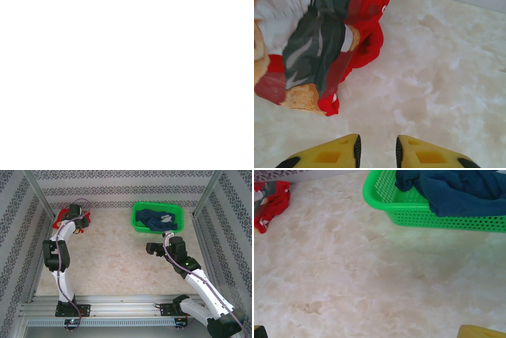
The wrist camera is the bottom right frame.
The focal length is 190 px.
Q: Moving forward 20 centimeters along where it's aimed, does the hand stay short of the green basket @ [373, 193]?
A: yes
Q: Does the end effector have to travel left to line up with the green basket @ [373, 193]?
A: no
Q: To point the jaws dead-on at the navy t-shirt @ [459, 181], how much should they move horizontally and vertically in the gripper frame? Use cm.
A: 14.7 centimeters to the right and 5.6 centimeters up
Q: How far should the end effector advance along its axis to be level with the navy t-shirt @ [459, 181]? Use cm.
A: approximately 23.9 centimeters
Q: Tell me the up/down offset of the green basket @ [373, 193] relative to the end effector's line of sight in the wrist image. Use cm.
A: 2.9 centimeters up
